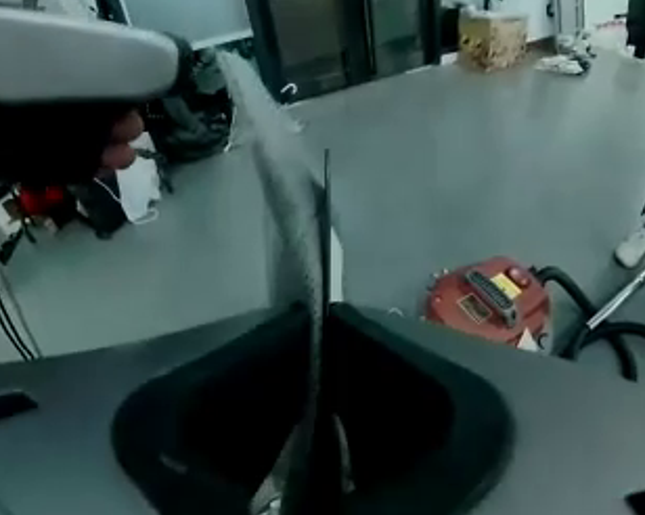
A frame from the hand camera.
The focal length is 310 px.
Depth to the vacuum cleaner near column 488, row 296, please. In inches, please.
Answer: 24.3 in.
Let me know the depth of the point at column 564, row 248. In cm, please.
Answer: 121.5 cm.
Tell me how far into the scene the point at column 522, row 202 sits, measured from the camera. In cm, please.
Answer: 141.7 cm.
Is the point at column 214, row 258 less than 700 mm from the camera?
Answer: No.
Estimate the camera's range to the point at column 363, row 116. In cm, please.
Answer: 213.9 cm.
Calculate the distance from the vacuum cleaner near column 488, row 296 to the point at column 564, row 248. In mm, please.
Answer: 932 mm.
